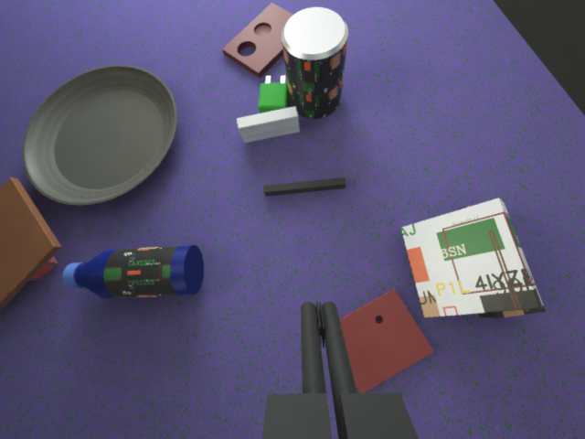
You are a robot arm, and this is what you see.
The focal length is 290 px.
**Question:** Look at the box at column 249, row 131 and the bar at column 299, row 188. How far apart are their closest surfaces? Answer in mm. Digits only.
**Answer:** 77

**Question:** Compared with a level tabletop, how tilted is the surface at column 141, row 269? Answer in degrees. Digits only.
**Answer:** 2

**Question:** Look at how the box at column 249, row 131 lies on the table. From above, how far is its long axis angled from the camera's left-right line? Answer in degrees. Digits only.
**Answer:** 10

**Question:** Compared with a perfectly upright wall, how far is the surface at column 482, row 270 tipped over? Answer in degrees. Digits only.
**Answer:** 50

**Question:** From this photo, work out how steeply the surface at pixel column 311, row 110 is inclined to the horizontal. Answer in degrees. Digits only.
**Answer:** 90

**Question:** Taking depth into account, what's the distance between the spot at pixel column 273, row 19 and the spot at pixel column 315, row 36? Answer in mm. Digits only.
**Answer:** 195

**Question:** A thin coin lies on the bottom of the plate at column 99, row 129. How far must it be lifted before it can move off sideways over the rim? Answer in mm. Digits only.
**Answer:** 19

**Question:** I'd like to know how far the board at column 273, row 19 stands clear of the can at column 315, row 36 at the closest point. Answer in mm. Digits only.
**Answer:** 55

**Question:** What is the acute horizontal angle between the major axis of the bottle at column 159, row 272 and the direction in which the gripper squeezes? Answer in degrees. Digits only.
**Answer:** 2

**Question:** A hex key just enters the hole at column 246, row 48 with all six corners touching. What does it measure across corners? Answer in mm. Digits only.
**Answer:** 30

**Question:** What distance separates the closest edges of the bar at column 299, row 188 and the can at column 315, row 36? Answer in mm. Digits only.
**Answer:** 98

